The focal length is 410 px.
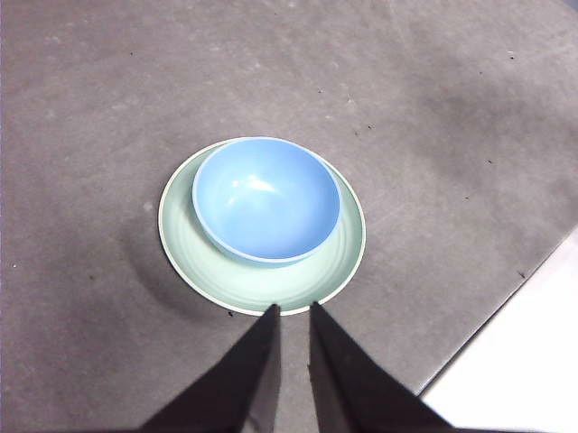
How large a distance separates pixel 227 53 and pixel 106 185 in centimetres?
25.0

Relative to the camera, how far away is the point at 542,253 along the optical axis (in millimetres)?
478

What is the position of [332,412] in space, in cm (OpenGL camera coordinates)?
(0.8, -4.0, -8.5)

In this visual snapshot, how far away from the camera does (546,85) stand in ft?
2.171

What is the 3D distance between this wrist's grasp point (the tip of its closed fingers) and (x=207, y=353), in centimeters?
25.1

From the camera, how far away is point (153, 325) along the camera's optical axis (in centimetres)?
34.9

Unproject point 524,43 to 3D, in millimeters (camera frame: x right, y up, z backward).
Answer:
(396, 301, -714)

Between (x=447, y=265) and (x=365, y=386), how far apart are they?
39.4cm

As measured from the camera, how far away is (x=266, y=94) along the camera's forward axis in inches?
20.50

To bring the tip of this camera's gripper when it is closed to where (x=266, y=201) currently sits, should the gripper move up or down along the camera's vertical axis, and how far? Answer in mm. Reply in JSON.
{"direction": "up", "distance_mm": 46}

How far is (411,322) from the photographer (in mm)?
399

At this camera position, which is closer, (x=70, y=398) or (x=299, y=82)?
(x=70, y=398)

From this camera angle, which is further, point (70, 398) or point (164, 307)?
point (164, 307)

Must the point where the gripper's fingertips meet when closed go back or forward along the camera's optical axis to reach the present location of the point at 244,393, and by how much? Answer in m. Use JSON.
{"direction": "back", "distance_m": 0.047}

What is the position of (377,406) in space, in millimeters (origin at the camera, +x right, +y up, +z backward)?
(14, -33, -71)

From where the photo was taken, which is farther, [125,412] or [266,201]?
[266,201]

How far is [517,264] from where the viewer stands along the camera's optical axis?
462 millimetres

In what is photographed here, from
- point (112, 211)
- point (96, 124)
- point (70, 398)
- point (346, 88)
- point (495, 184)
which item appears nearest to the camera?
point (70, 398)

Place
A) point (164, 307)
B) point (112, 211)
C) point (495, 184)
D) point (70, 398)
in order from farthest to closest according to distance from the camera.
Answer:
1. point (495, 184)
2. point (112, 211)
3. point (164, 307)
4. point (70, 398)

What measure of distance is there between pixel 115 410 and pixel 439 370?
277 millimetres

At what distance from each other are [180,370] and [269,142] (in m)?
0.222

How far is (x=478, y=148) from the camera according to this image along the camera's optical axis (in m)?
0.548

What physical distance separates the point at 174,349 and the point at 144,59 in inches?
14.08

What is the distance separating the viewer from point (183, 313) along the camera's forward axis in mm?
360

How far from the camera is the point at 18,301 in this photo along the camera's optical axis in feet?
1.105

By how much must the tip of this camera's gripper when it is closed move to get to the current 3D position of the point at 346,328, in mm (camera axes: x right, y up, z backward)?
(46, -75, -260)

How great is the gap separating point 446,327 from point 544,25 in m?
0.669
